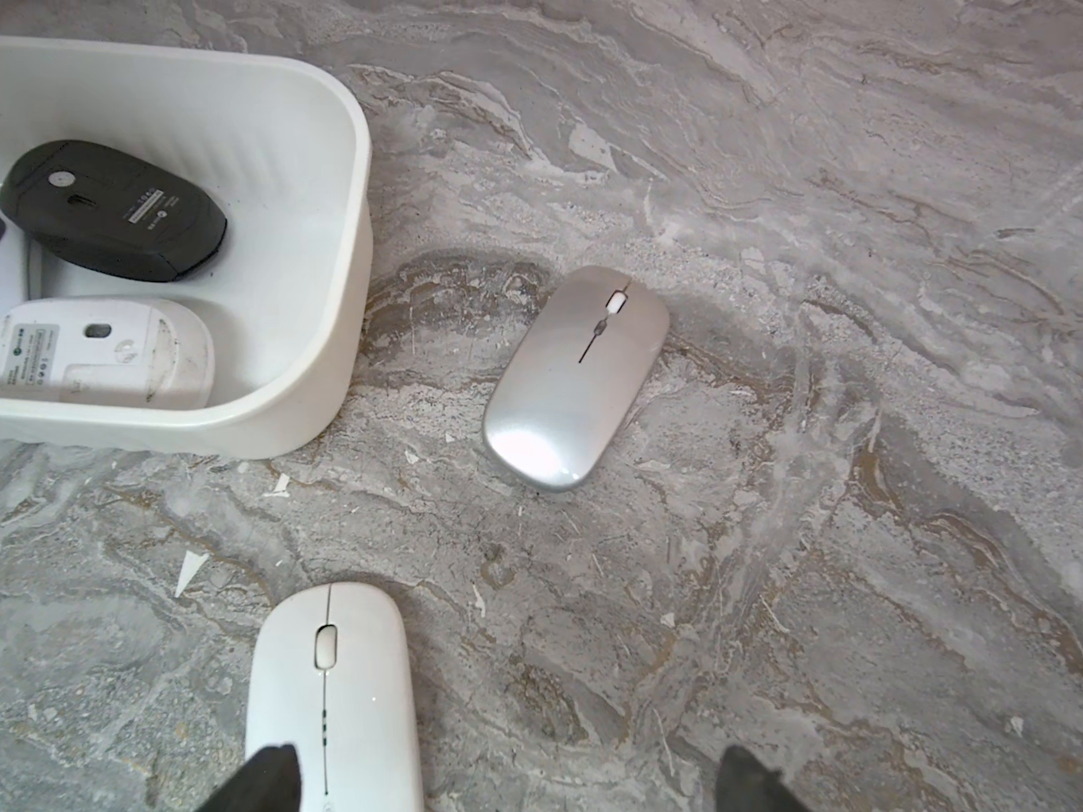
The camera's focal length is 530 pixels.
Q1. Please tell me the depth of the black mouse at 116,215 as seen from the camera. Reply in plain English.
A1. It's roughly 25.1 cm from the lens.

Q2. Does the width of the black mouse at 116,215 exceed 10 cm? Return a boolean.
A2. False

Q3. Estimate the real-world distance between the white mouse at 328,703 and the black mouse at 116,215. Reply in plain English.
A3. That's roughly 23.2 cm.

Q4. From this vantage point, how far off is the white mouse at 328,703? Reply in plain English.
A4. About 19.0 cm from the camera.

